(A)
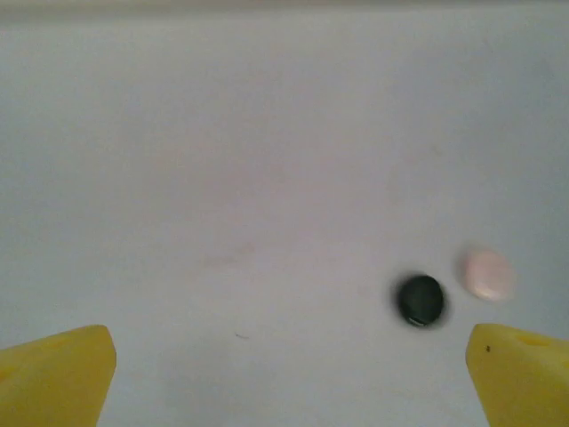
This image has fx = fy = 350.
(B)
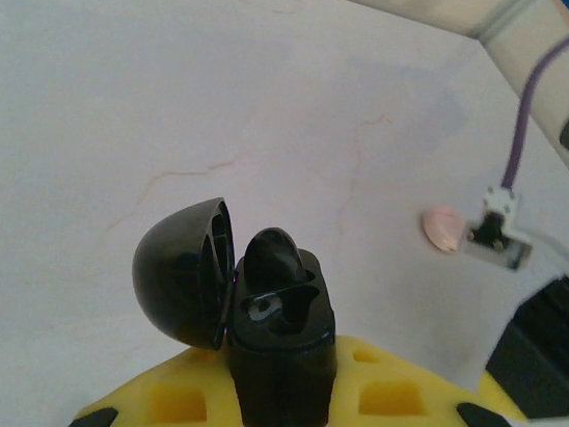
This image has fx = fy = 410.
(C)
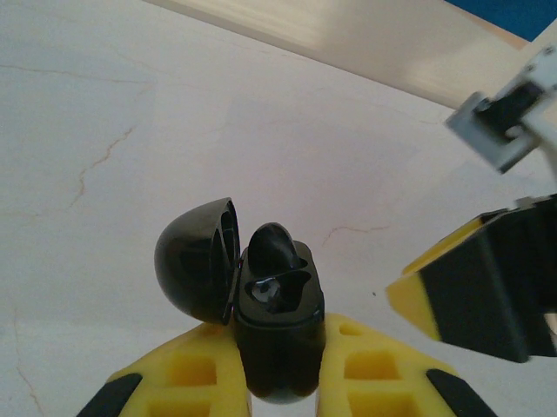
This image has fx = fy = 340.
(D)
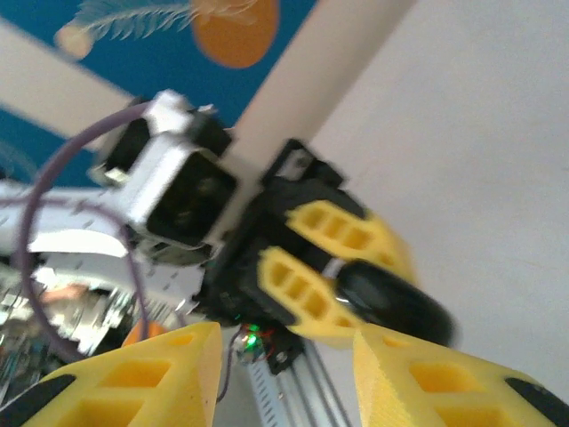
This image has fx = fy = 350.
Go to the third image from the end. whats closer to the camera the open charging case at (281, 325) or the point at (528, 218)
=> The open charging case at (281, 325) is closer.
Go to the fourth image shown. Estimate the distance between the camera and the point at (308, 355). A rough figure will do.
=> The point at (308, 355) sits about 48 cm away.
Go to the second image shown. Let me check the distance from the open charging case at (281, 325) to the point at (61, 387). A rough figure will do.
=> About 18 cm, straight-line.
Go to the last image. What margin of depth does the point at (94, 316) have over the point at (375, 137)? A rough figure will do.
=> The point at (94, 316) is farther by 71 cm.
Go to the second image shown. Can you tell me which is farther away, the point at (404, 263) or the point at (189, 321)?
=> The point at (404, 263) is further.
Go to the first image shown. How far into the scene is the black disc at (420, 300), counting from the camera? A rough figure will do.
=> Depth: 31 cm.
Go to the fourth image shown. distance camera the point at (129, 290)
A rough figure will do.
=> That's 44 cm.
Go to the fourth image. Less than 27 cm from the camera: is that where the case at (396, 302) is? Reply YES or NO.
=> YES
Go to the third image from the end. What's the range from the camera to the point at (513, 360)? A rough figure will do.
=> Roughly 25 cm.
